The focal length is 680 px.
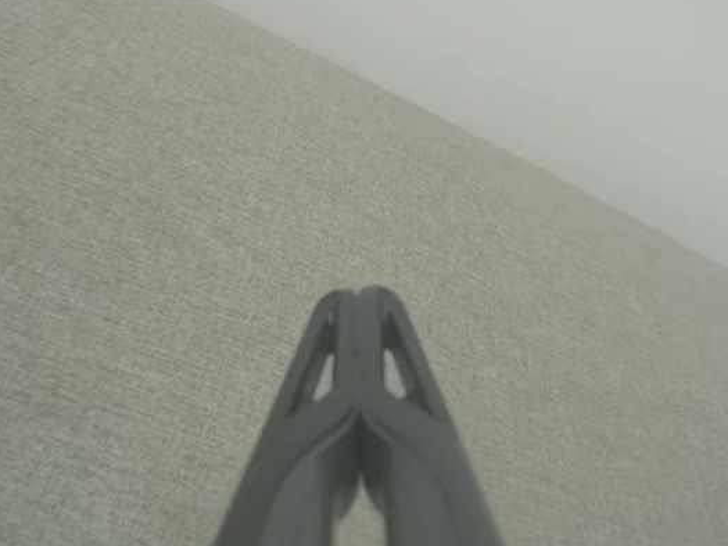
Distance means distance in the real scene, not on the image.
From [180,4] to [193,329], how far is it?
0.271m

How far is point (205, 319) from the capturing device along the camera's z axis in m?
0.234

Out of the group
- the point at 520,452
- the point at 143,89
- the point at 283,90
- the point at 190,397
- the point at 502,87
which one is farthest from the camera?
the point at 502,87

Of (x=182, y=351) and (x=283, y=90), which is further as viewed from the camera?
(x=283, y=90)

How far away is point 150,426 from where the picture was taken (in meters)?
0.200

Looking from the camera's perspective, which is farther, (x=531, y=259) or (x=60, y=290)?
(x=531, y=259)

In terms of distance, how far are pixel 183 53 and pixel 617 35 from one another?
1.307 feet

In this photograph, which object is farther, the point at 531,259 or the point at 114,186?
the point at 531,259

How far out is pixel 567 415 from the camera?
282 millimetres

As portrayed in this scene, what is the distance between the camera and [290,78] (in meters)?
0.404

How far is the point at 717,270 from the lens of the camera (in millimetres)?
495

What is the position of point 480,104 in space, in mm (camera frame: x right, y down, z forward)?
(110, -159, 636)

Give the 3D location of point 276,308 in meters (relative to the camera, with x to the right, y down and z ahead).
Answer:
(-0.032, 0.013, 0.252)

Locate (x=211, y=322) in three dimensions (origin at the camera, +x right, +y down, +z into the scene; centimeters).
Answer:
(-5.2, 1.7, 23.4)

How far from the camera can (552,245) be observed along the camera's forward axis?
0.385 metres

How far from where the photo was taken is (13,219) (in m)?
0.228

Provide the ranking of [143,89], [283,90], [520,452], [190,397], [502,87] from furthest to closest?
[502,87] > [283,90] > [143,89] > [520,452] > [190,397]

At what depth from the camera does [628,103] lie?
24.48 inches

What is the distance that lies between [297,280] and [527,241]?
0.160 metres

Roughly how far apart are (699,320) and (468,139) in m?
0.188

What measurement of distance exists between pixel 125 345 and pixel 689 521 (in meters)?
0.228

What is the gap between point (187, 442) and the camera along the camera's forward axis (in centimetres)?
20.2

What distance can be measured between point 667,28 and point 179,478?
0.564 m
